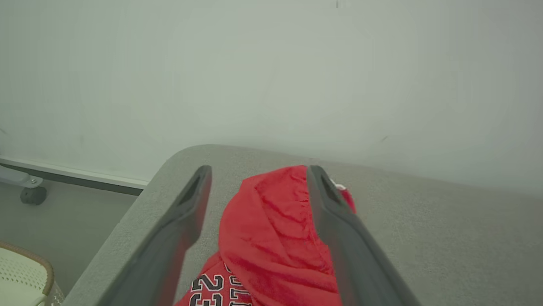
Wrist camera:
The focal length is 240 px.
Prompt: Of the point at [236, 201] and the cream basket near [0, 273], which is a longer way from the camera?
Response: Given the point at [236, 201] and the cream basket near [0, 273], the farther one from the lens is the cream basket near [0, 273].

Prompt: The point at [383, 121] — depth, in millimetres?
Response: The distance from the camera to the point at [383, 121] is 506 millimetres.

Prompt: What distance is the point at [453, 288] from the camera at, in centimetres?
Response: The distance from the camera to the point at [453, 288] is 26.6 centimetres.

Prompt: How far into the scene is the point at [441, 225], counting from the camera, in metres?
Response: The depth of the point at [441, 225] is 0.342 metres.

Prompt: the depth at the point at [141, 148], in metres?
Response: The point at [141, 148] has a depth from the camera of 0.572 metres.

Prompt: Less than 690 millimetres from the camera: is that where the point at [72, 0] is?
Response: Yes.

